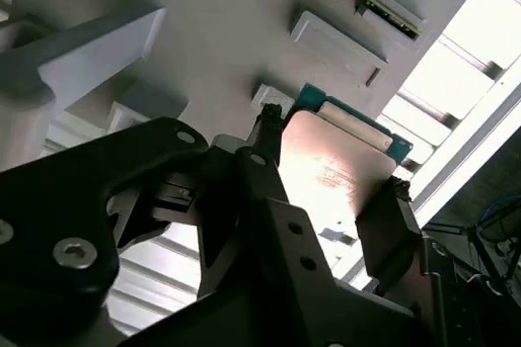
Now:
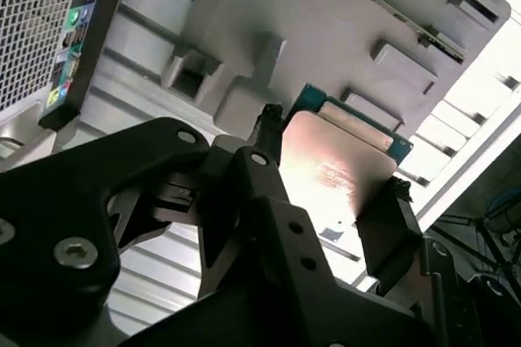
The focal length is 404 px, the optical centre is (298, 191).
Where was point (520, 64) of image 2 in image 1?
[507, 42]
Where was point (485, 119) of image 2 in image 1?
[459, 120]
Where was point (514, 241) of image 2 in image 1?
[509, 250]
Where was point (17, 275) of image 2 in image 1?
on the gripper
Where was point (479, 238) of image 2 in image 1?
[472, 248]
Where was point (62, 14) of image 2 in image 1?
out of view
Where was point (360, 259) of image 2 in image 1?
hidden
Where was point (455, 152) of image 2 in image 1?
[419, 165]
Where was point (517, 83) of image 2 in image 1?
[501, 71]
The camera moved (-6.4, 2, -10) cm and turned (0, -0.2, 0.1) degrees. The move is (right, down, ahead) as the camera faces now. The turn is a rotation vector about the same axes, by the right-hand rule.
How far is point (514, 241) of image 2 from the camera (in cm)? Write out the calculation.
Match in image 1: (509, 250)
Lens distortion: small
Without the rotation = (509, 250) rotated by (0, 0.2, -0.1) degrees = (511, 250)
Shift in y = 250 - 241 = 9 px, too small to triangulate
Depth by eye ≈ 146.8 cm
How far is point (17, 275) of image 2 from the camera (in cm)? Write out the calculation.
Match in image 1: it moves with the camera, so can't triangulate
Depth by eye ≈ 5.7 cm
